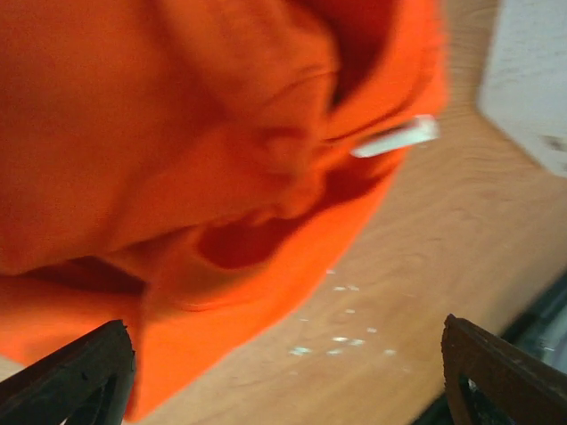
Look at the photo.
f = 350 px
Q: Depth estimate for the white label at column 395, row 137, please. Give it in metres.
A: 0.117
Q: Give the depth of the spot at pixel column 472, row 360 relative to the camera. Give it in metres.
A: 0.079
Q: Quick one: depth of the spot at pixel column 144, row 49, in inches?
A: 3.9
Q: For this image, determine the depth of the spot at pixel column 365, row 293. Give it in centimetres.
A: 24.4
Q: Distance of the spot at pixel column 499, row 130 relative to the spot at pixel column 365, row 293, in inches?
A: 8.7
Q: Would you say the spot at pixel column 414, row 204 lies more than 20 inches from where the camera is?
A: Nope.
